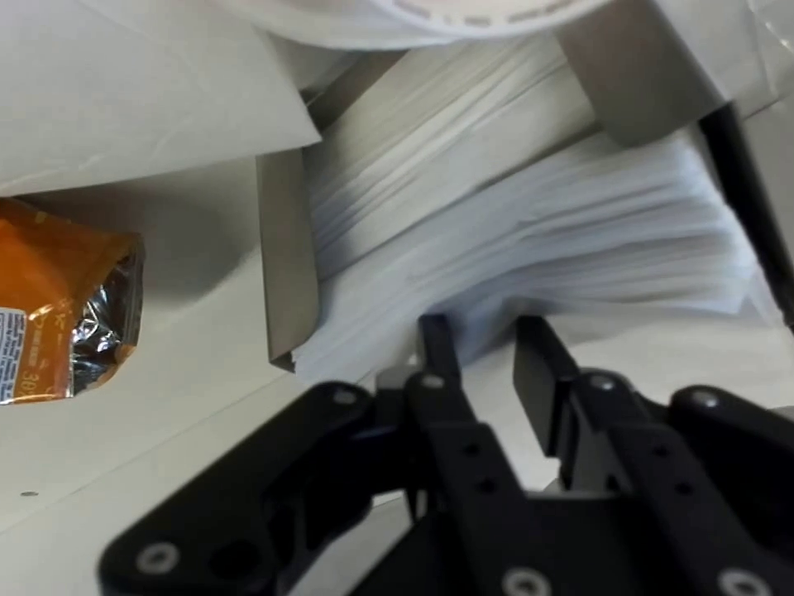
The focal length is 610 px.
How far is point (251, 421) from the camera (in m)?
0.456
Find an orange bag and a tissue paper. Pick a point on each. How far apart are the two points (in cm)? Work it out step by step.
Orange bag: at (7, 282), depth: about 22.4 cm
Tissue paper: at (436, 257), depth: about 16.6 cm
Offset across the image: about 15.3 cm
Depth offset = 22.4 - 16.6 = 5.8 cm
Total distance = sqrt(offset across the image^2 + depth offset^2) = sqrt(15.3^2 + 5.8^2) = 16.4 cm
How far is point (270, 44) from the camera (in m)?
0.155
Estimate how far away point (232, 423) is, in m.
0.464
